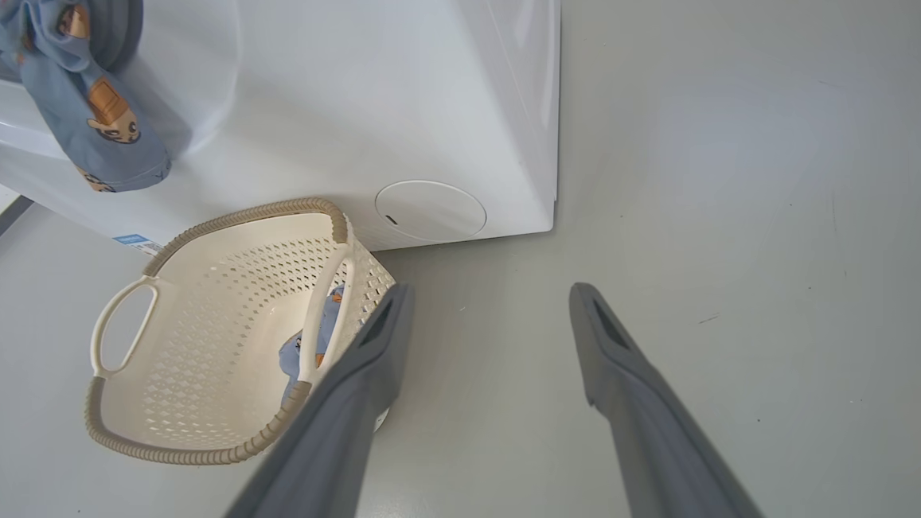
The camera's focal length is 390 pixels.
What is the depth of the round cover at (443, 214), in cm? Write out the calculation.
True size ≈ 10.7 cm
Edge pixels: (375, 198), (485, 224)
Size in the image = √((485 − 375)² + (224 − 198)²) = 113 px
Depth = focal length × true size / size in the image = 390 × 10.7 / 113 = 36.9 cm
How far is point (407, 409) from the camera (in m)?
0.370
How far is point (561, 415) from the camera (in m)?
0.315
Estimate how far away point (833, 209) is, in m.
0.311
